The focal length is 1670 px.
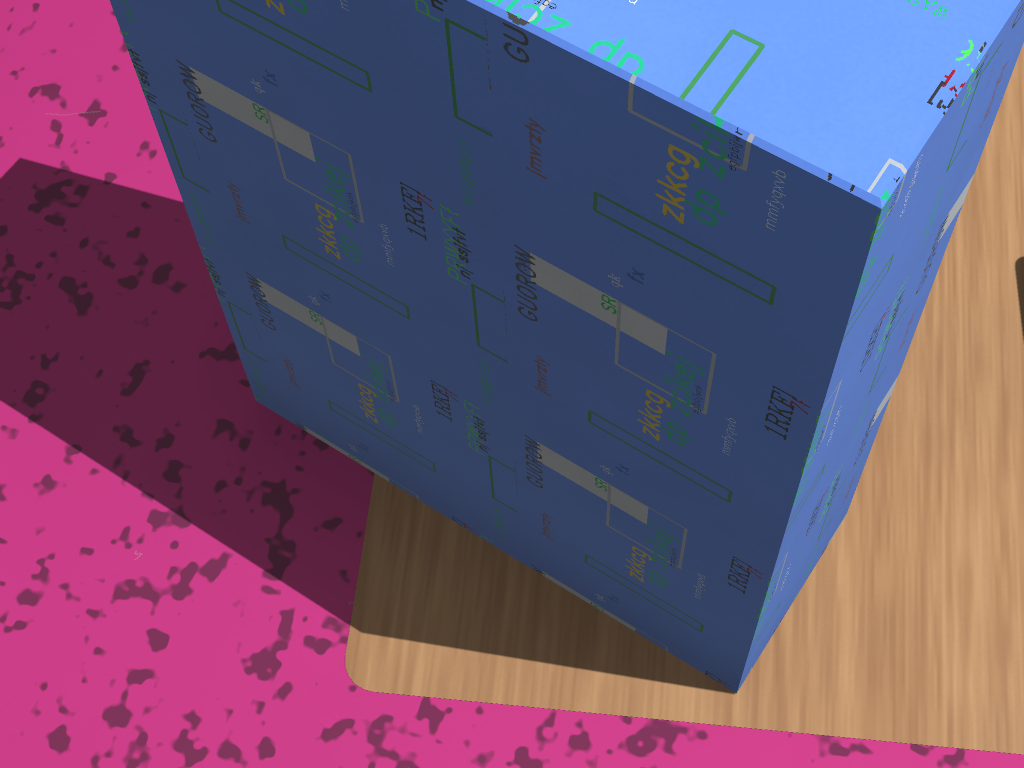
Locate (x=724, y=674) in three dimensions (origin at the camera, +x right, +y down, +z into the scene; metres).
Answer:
(0.050, 0.068, 0.393)

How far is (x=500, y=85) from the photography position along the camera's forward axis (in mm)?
244

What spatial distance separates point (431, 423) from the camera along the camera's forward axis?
37.4 centimetres

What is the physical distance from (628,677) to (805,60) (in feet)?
0.693

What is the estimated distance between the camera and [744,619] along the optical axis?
1.171ft

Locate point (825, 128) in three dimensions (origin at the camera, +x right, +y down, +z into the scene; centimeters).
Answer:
(4.1, -3.4, 21.9)

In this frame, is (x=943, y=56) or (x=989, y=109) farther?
(x=989, y=109)

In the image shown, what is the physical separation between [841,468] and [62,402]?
211 mm

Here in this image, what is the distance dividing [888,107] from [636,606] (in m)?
0.193

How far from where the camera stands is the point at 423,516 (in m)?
0.423

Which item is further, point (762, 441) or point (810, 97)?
point (762, 441)

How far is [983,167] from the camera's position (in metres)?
0.467

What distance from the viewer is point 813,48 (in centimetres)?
22.5

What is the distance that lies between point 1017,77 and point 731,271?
269 millimetres

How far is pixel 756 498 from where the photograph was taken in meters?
0.305

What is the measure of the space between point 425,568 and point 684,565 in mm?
87

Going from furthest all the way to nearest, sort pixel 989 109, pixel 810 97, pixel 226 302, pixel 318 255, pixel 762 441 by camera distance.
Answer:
pixel 226 302 > pixel 318 255 > pixel 762 441 > pixel 989 109 > pixel 810 97

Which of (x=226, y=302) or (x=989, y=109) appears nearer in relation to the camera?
(x=989, y=109)

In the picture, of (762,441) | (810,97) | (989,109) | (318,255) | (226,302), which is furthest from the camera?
(226,302)

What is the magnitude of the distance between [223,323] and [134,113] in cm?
7.8

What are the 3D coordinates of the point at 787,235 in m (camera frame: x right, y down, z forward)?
(0.038, -0.021, 0.231)

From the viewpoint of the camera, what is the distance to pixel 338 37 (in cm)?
26.1

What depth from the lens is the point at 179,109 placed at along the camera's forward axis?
319 mm
